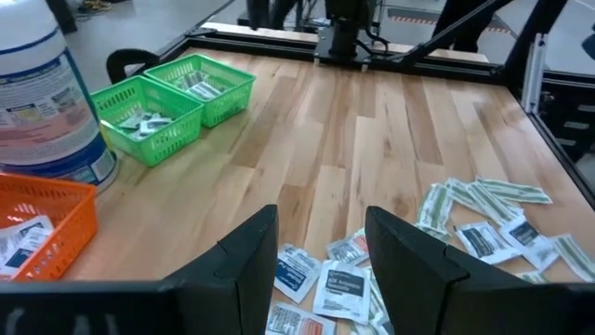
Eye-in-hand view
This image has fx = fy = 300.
Suppose the lens faces north horizontally: is the green-and-white bandage strip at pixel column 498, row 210 more to the east or west of the image centre?
(a) east
(b) west
a
Would pushing the green-and-white bandage strip toward the gripper mean moving it rightward in the camera's view?
(a) yes
(b) no
b
